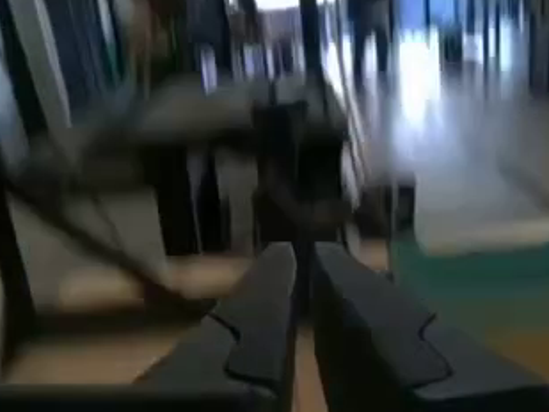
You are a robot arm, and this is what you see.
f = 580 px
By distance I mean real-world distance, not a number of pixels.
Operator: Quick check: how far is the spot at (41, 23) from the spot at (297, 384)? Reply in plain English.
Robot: Close to 371.3 cm.
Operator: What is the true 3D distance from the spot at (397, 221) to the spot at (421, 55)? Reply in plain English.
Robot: My estimate is 385.1 cm.
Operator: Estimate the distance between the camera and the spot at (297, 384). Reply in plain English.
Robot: 61.7 cm or so.
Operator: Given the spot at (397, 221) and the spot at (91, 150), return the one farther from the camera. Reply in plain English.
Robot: The spot at (91, 150), I'd say.
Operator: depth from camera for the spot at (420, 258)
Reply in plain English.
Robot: I'd estimate 70.2 cm.
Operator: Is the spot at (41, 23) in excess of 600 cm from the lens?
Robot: No.
